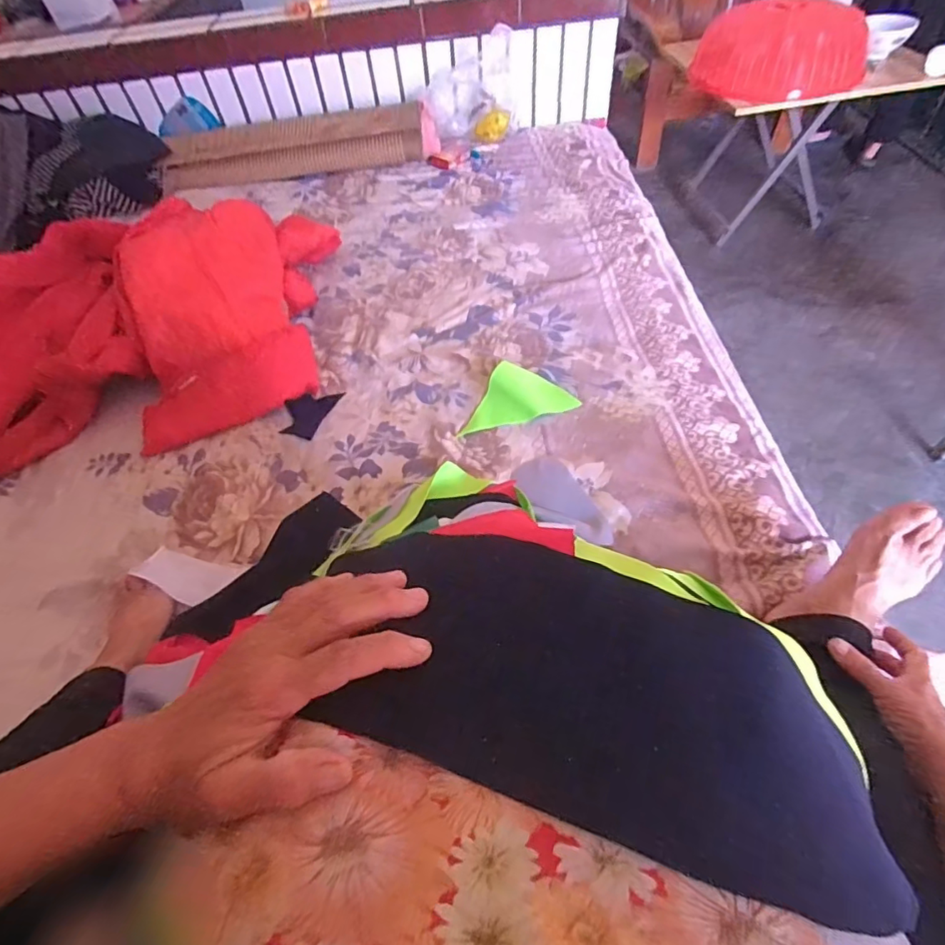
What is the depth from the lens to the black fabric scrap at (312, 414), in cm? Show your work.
Opposite edges: (342, 392), (307, 441)
Actual span across the view ~ 9.3 cm
Span in the image = sqrt((342 - 307)**2 + (441 - 392)**2) = 60 px
Focal length ~ 530 px
Depth = focal length * actual span / span in the image = 530 * 9.3 / 60 = 82.2 cm
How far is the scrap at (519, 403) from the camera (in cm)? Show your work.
Opposite edges: (459, 431), (580, 405)
Actual span across the view ~ 18.9 cm
Span in the image = sqrt((580 - 459)**2 + (431 - 405)**2) = 124 px
Depth = focal length * actual span / span in the image = 530 * 18.9 / 124 = 80.8 cm
